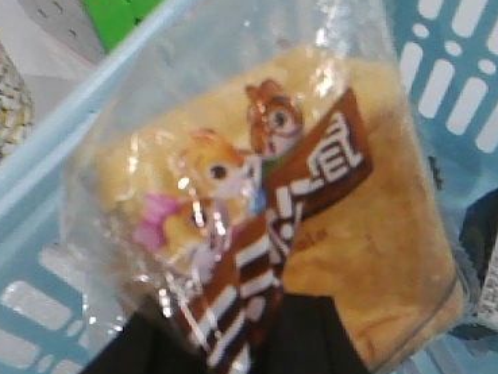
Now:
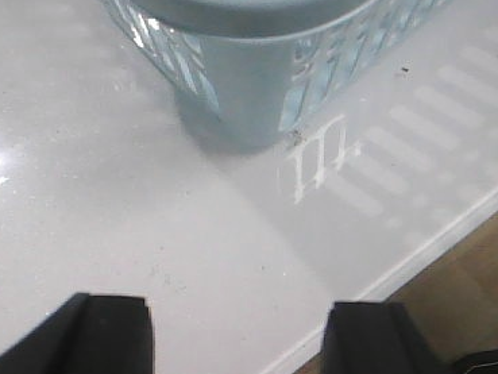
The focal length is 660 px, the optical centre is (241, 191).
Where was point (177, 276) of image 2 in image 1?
out of view
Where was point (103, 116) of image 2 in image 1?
out of view
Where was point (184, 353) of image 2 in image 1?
out of view
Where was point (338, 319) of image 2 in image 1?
on the gripper
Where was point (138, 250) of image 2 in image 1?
out of view
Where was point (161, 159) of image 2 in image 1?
out of view
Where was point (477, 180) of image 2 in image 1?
out of view
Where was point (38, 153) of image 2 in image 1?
out of view
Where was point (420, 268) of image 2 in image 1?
out of view
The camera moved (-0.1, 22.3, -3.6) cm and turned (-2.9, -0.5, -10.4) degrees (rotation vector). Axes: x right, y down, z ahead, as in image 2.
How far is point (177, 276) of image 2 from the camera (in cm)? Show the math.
Same point in image 1: out of view, so can't triangulate
Depth by eye ≈ 34.7 cm
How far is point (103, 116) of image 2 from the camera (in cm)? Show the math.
Same point in image 1: out of view, so can't triangulate
Depth by eye ≈ 38.1 cm
